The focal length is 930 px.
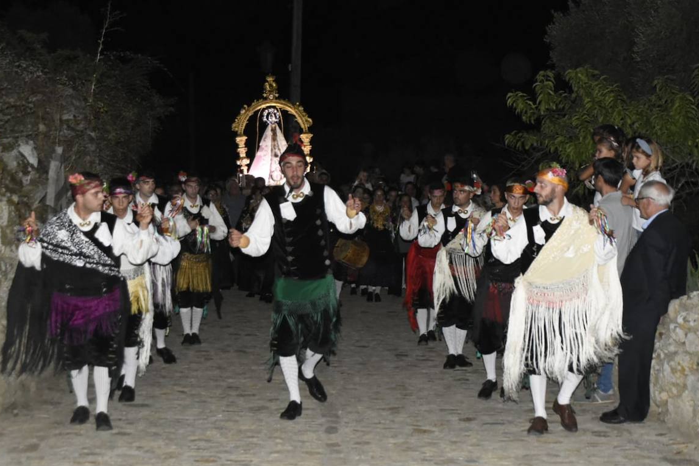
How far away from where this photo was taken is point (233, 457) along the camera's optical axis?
5.81 metres

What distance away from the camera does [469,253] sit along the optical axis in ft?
23.8

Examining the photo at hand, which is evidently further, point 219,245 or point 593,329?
point 219,245

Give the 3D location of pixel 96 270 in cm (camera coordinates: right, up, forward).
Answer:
(-174, -25, 636)

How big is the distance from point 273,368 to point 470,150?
20692mm

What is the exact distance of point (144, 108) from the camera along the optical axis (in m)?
13.2

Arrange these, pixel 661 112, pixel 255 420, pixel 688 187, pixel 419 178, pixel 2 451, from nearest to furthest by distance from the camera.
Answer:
pixel 2 451, pixel 255 420, pixel 661 112, pixel 688 187, pixel 419 178

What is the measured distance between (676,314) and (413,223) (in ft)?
11.8

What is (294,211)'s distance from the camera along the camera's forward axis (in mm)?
7047

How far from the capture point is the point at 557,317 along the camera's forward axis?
21.1 ft

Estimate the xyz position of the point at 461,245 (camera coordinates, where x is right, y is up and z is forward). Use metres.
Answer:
(1.03, -0.11, 8.64)

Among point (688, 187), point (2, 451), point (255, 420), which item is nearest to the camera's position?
point (2, 451)

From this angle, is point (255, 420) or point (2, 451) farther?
point (255, 420)

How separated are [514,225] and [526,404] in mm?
1537

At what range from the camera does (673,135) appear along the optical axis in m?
9.07

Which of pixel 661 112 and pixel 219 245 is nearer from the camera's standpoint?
pixel 661 112

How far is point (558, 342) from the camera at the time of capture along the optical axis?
640cm

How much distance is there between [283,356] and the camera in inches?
279

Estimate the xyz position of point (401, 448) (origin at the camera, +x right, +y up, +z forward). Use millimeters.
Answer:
(343, -1410, 6103)

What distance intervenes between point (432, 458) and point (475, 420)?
42.1 inches

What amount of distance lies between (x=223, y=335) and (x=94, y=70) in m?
3.72

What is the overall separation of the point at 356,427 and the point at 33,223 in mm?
2622

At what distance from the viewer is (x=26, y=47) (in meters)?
12.7
